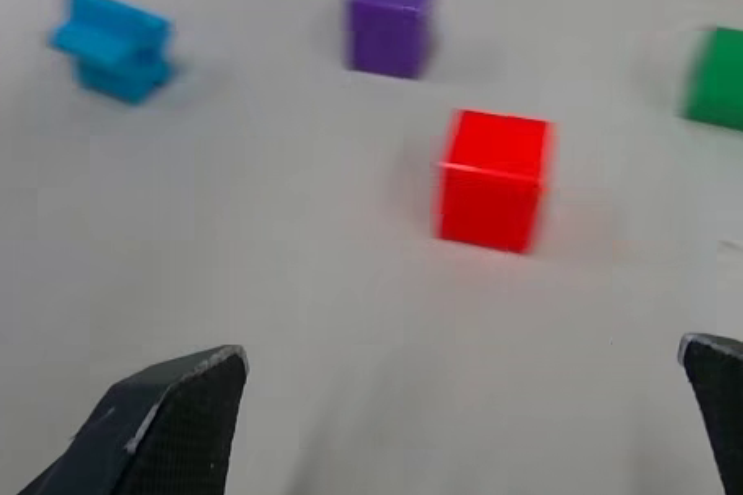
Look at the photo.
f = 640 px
> Could a parallel gripper set to 6.2 centimeters close around the red block at [495, 178]? Answer yes or no.
Yes
> What distance separates the red block at [495, 178] from the camera? Use cm. Just the number.
17.9
